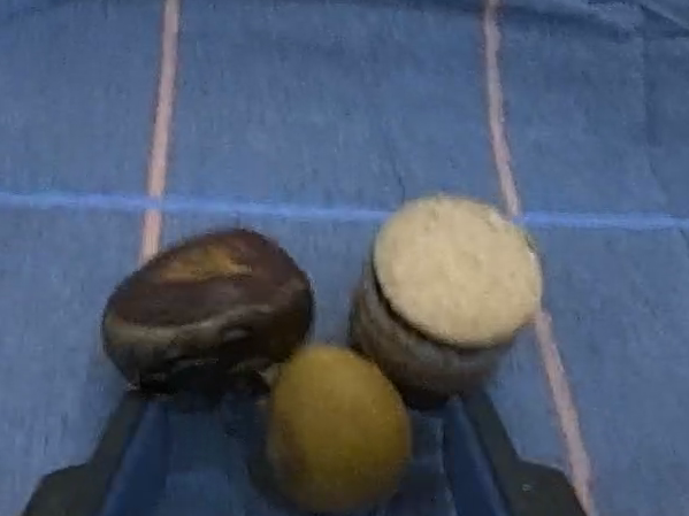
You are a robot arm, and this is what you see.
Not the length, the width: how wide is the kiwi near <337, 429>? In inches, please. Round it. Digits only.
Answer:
1
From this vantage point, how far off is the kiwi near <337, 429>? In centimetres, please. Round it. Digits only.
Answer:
11
